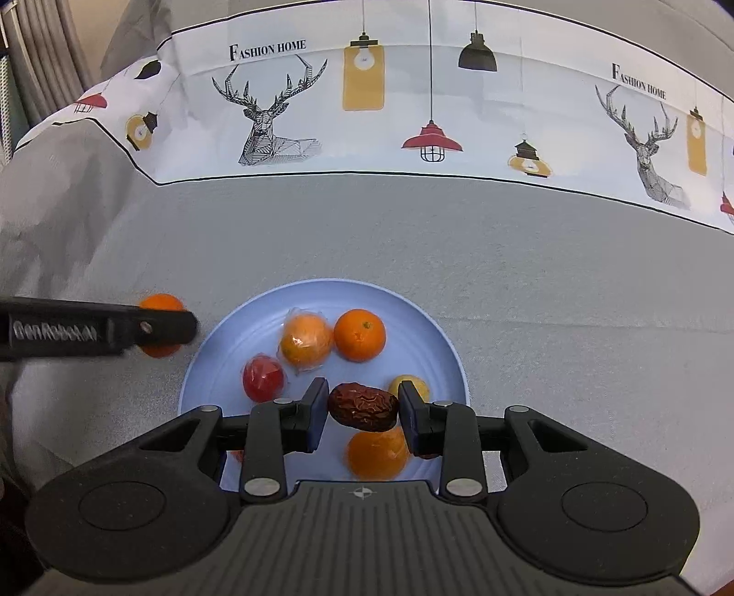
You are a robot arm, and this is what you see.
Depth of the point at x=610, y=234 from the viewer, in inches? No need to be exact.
around 13 in
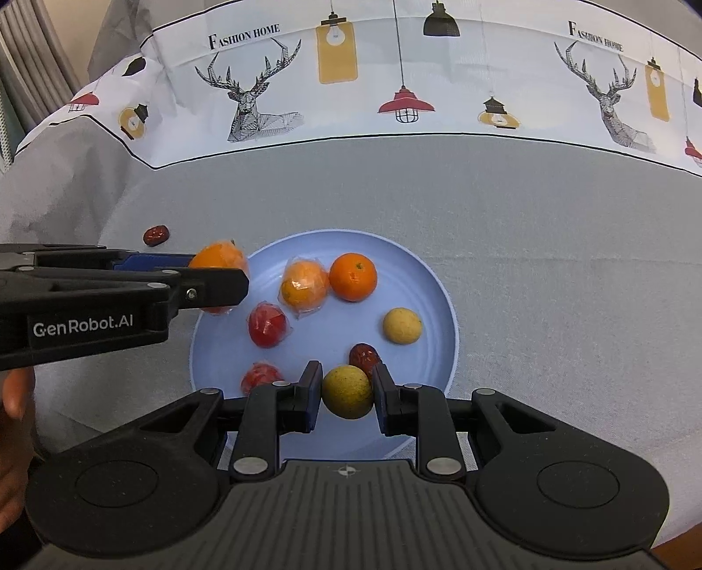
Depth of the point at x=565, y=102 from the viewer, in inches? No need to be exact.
around 15 in
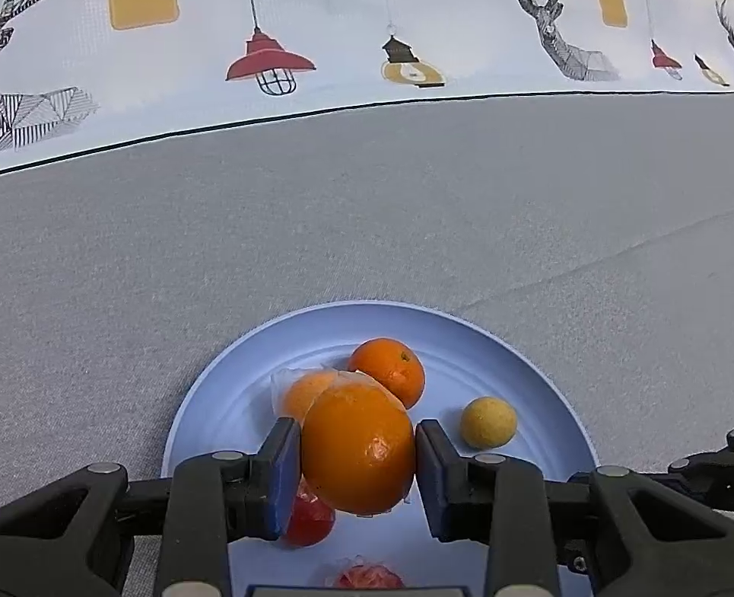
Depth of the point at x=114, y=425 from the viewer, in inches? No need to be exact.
around 10 in
